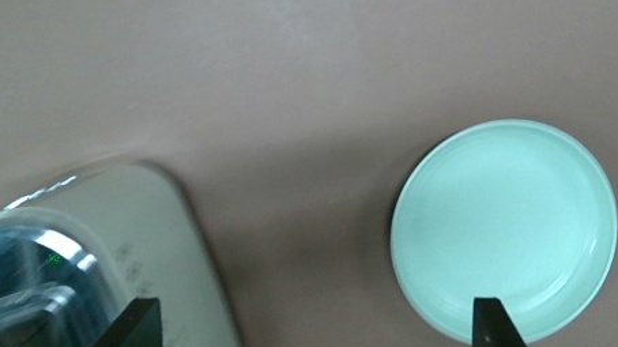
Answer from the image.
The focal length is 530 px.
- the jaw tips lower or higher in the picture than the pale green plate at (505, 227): Lower
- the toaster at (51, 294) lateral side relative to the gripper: Left
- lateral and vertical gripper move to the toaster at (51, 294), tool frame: 148 mm left, 44 mm down
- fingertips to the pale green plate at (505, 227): 339 mm
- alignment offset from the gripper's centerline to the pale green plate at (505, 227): 146 mm right, 69 mm down
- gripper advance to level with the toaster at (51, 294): 106 mm
